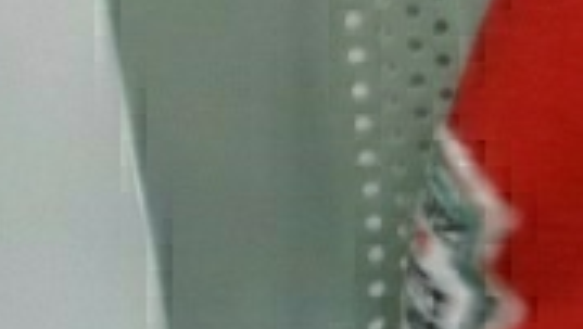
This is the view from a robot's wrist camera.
Give the depth of the spot at pixel (x=242, y=96) relative to the camera.
Options: 21.5 cm | 11.1 cm
Answer:
21.5 cm
The spot at pixel (x=307, y=11): more than 16 cm from the lens or not?
Options: Yes | No
Answer:
Yes
Would you say the spot at pixel (x=210, y=180) sits under 30 cm away from the camera?
Options: Yes | No
Answer:
Yes
Work out how far the spot at pixel (x=184, y=83) is from the camera's viewpoint.
Options: 42.7 cm | 5.6 cm | 21.7 cm | 11.0 cm
Answer:
21.7 cm
I want to know how far the spot at pixel (x=275, y=76) is from the camera.
Options: 9.9 cm | 21.2 cm
Answer:
21.2 cm
